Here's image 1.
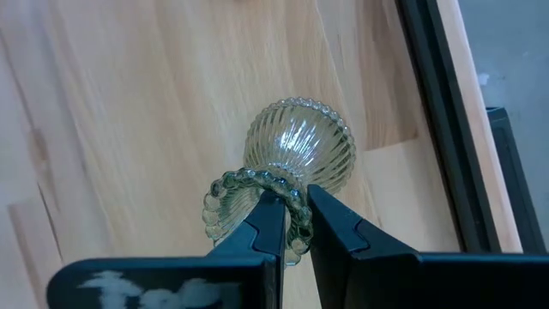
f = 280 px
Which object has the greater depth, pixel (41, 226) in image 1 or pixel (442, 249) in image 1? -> pixel (41, 226) in image 1
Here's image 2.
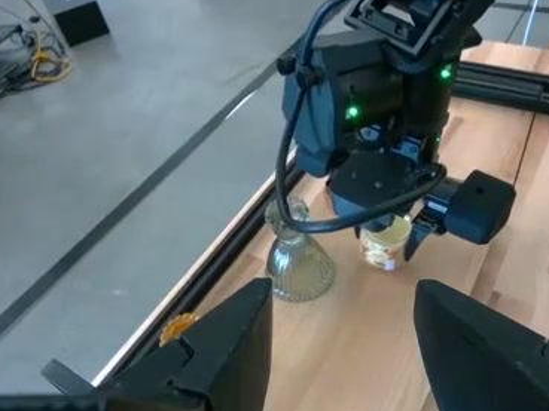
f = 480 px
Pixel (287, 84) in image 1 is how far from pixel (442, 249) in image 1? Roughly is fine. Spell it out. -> eighteen centimetres
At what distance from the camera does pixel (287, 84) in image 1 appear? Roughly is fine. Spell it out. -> nineteen centimetres
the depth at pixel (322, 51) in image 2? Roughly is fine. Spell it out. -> thirty centimetres
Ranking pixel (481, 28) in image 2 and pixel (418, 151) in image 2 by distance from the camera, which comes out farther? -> pixel (481, 28) in image 2
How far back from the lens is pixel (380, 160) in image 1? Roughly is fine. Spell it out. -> twenty-two centimetres
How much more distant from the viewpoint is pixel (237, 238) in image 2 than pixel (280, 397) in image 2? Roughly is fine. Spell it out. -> eighteen centimetres
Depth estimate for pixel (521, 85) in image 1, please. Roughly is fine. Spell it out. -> ninety-four centimetres
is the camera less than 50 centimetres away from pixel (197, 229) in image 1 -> yes
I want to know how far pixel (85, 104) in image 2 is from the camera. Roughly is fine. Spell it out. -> two hundred fifty-eight centimetres
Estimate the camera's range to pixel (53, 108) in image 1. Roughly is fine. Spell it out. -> twenty-seven centimetres
